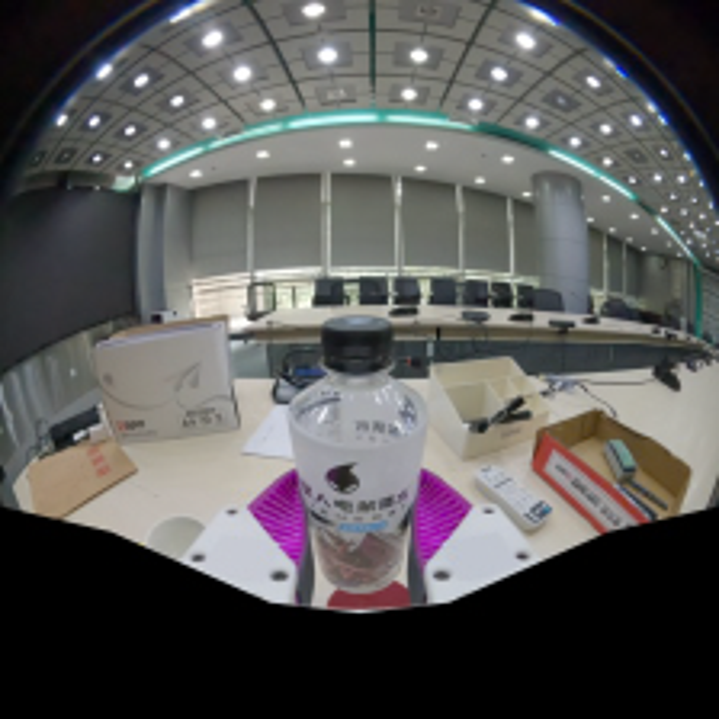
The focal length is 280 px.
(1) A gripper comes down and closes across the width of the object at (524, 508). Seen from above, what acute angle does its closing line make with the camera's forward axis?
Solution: Around 66°.
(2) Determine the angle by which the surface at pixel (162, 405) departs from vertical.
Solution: Around 1°.
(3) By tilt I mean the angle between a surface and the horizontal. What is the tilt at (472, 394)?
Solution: Around 89°.
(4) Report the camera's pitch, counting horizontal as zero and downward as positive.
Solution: Around 17°.
